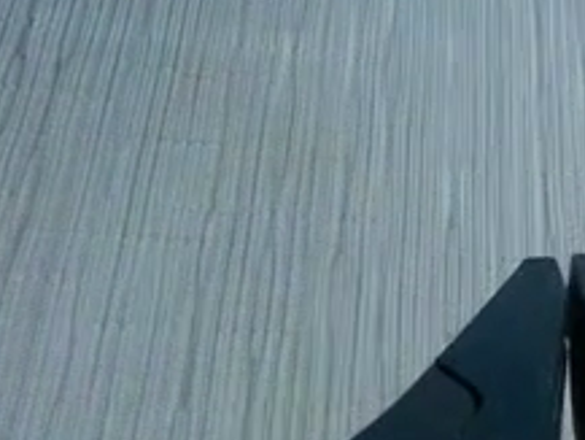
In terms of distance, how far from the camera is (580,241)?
25.4cm

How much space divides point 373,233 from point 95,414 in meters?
0.084

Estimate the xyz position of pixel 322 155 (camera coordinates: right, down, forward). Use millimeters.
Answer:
(10, -19, 263)

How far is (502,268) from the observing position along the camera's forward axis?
0.250 meters

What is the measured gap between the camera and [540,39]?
284 mm

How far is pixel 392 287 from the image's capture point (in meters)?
0.247

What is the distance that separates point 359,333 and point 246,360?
30 millimetres

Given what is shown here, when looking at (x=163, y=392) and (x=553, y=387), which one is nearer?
(x=553, y=387)

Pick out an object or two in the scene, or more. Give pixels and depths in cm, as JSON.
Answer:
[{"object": "grey mat", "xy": [157, 166], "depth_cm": 25.9}]

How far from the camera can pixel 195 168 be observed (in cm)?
25.9

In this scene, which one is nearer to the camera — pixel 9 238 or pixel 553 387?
pixel 553 387

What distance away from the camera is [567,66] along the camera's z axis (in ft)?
0.919

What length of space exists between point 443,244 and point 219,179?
0.218ft

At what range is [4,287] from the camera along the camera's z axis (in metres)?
0.243

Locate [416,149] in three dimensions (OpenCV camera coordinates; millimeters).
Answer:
(38, -21, 264)

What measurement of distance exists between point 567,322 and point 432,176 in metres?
0.176

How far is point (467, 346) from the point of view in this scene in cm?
7.8
